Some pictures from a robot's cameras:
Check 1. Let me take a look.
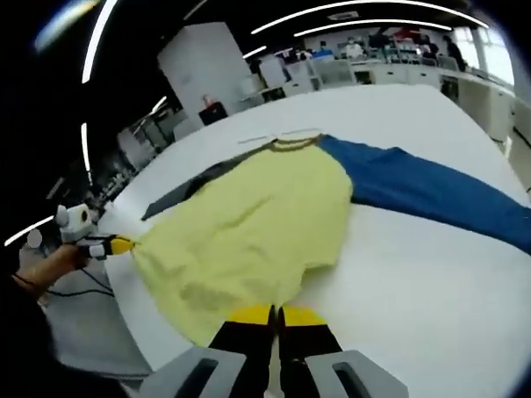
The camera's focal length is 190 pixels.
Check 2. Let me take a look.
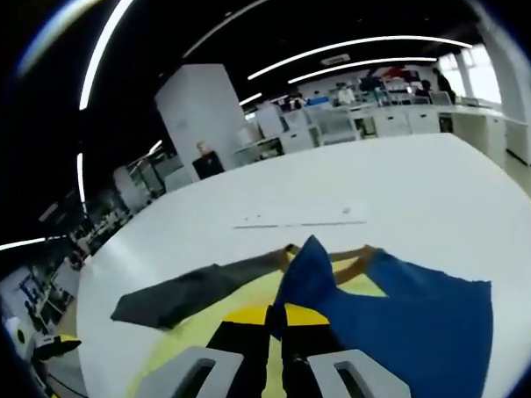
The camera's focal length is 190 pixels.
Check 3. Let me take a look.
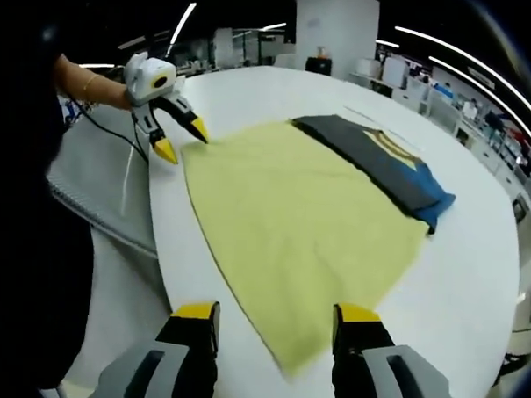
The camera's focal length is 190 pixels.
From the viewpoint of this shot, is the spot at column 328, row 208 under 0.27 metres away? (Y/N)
Y.

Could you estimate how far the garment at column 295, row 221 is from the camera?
Approximately 0.20 metres.

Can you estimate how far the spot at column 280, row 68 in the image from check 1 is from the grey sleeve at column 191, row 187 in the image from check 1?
roughly 2.31 metres

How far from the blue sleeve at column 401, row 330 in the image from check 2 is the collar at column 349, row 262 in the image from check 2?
They're about 0.12 metres apart.

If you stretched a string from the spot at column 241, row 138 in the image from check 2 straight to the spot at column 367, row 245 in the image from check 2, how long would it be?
Just about 2.59 metres.

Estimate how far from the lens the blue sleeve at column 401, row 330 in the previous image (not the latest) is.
Approximately 0.10 metres.

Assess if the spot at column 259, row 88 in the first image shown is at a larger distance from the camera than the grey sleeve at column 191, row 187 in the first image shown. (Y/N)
Y.

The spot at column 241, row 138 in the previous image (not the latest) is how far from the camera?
Approximately 2.59 metres.

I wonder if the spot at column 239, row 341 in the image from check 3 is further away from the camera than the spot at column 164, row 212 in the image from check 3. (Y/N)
N.

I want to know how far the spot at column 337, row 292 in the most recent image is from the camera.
Depth: 0.14 metres.

